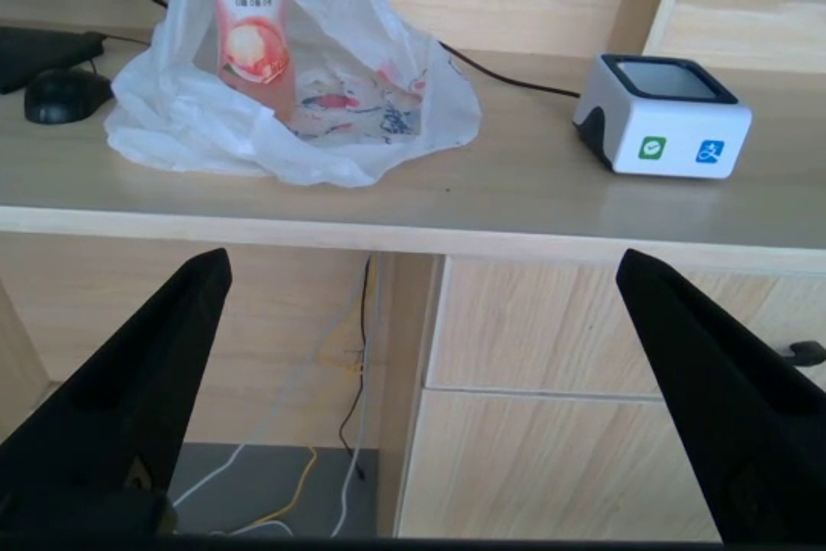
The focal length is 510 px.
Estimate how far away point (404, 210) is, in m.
0.338
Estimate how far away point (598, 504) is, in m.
0.520
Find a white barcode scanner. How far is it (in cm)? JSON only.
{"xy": [661, 121], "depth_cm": 38.0}
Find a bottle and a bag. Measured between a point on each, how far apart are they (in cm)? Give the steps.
Bottle: pixel (254, 48), depth ≈ 40.1 cm
Bag: pixel (386, 112), depth ≈ 46.8 cm
Difference in the image plane ≈ 10.8 cm
Depth difference = 46.8 − 40.1 = 6.7 cm
Total distance = √(difference in the image plane² + depth difference²) = √(10.8² + 6.7²) = 12.7 cm
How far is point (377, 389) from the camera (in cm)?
108.8
